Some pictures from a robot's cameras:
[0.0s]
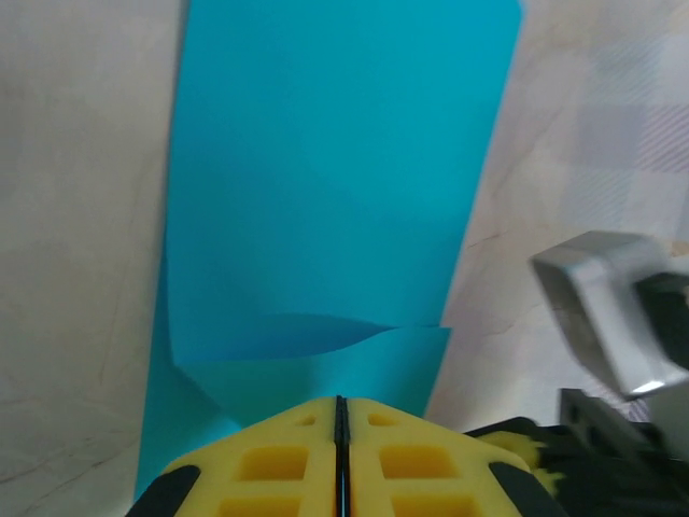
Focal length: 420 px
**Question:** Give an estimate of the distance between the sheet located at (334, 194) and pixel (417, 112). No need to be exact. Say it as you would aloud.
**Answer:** Four centimetres

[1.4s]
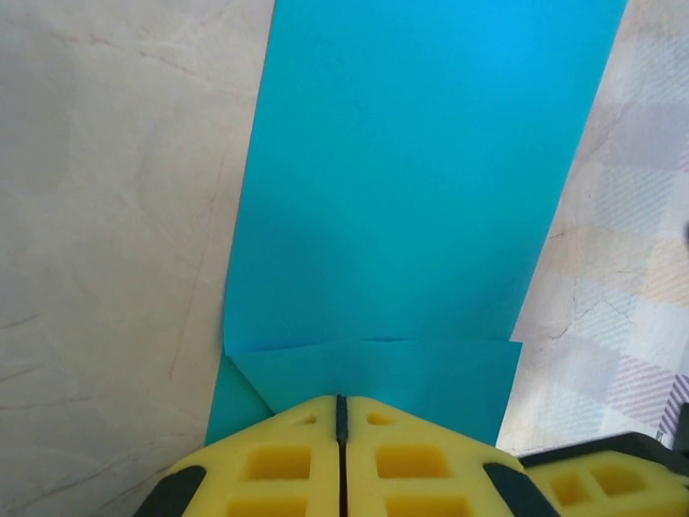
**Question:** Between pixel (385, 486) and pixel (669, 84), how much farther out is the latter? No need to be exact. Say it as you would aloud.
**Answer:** Fourteen centimetres

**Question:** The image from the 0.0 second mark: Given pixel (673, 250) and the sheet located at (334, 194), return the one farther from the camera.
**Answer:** Pixel (673, 250)

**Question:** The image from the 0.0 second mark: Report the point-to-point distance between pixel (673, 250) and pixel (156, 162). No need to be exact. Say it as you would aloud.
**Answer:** Sixty-two centimetres

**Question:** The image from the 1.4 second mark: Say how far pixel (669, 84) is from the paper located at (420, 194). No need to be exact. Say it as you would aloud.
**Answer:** Nineteen centimetres

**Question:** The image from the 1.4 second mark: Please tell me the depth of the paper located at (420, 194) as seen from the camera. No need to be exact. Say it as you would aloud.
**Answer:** Nine centimetres

